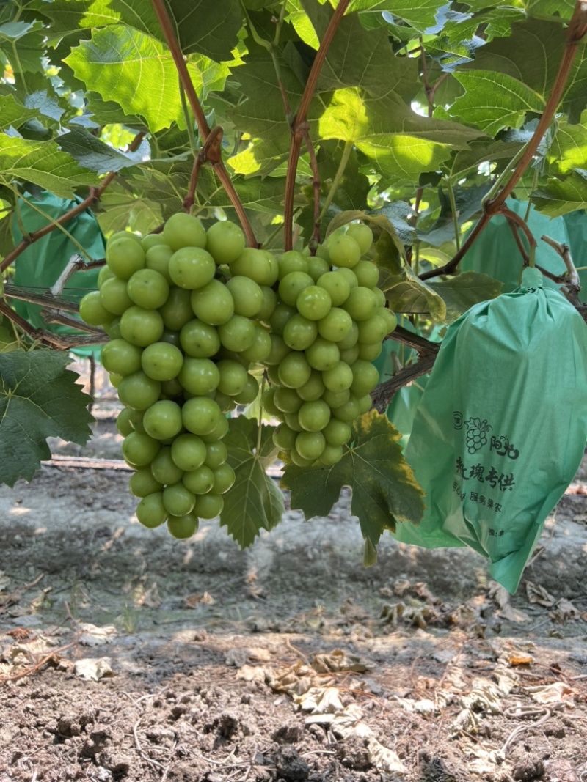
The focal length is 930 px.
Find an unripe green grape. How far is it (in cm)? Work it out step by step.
Location: (191, 268)
Endpoints: (169, 268), (215, 267)
Apparent size = √((215 - 169)² + (268 - 267)²) = 46 px
Physical size ≈ 2.4 cm
Distance = focal length × physical size / apparent size = 930 × 2.4 / 46 = 48.5 cm
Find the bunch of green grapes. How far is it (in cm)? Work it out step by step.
Location: (180, 358)
Endpoints: (176, 536), (188, 215)
Apparent size = √((188 - 176)² + (536 - 215)²) = 321 px
Physical size ≈ 17.1 cm
Distance = focal length × physical size / apparent size = 930 × 17.1 / 321 = 49.5 cm
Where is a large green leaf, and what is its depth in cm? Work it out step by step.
Location: (139, 73)
Endpoints: (72, 51), (221, 88)
Apparent size = √((221 - 72)² + (88 - 51)²) = 154 px
Physical size ≈ 10.7 cm
Distance = focal length × physical size / apparent size = 930 × 10.7 / 154 = 64.6 cm
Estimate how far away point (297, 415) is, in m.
0.56
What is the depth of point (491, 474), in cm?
62.1
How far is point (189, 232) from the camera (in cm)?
48.6
